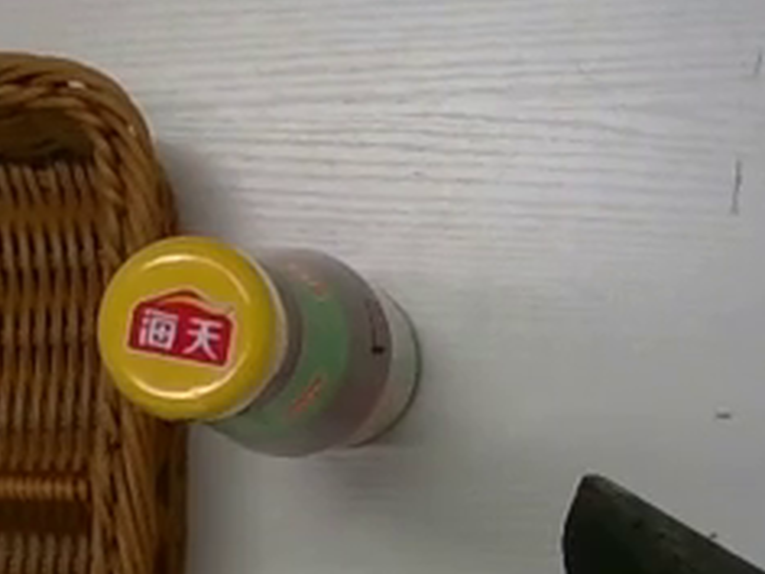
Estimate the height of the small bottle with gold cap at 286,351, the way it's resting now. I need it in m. 0.188 m
